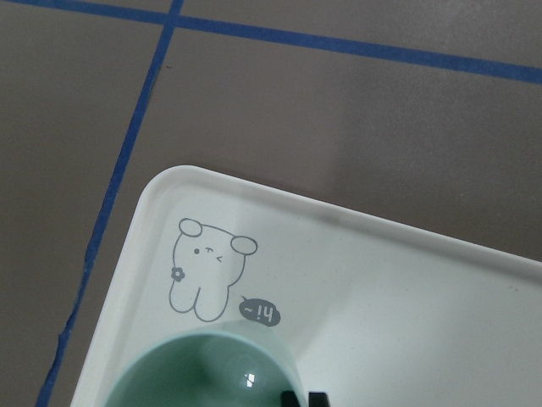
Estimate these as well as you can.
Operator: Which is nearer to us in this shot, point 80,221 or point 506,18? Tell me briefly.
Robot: Should be point 506,18.
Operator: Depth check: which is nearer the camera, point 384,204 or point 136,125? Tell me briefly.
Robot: Point 384,204 is nearer the lens.
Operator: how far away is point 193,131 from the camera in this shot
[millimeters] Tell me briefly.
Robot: 289 mm.
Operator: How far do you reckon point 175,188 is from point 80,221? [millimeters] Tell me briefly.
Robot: It comes to 84 mm.
